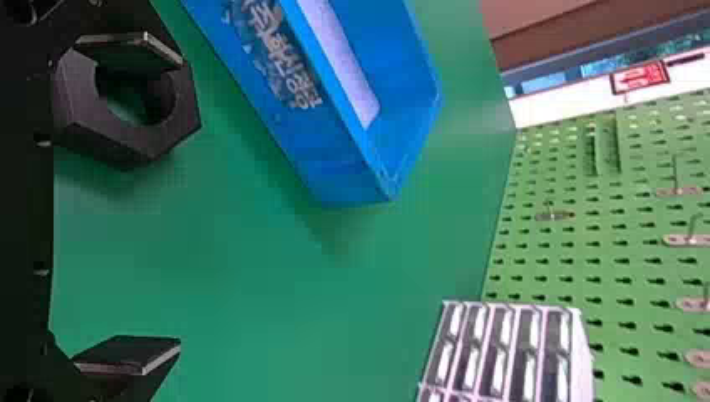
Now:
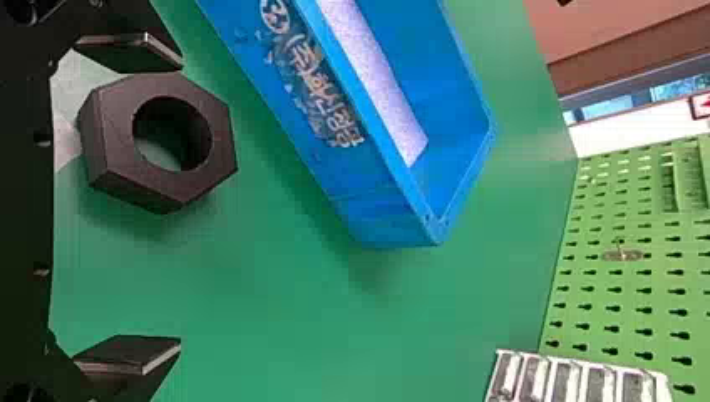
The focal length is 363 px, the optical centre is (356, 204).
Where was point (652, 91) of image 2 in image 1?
[582, 68]
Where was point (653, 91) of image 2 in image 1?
[584, 68]
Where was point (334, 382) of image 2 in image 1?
[298, 330]
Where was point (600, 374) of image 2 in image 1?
[529, 314]
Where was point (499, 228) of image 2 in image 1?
[446, 192]
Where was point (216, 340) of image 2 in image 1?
[186, 292]
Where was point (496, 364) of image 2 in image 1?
[443, 313]
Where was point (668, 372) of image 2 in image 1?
[582, 308]
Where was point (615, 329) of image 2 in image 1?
[543, 278]
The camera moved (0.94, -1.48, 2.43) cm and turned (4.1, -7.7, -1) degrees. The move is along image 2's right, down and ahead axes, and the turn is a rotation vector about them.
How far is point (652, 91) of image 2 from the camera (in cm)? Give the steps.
Same point in image 1: (582, 68)
Lens distortion: small
Without the rotation = (582, 68) rotated by (-4.1, 7.7, 1) degrees = (652, 90)
Disparity in y = 90 - 91 = -1 px, too small to triangulate
Depth by eye ≈ 327.4 cm
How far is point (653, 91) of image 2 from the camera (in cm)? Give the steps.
Same point in image 1: (584, 68)
Lens distortion: small
Without the rotation = (584, 68) rotated by (-4.1, 7.7, 1) degrees = (654, 90)
Disparity in x = 654 - 653 = 1 px, too small to triangulate
Depth by eye ≈ 327.3 cm
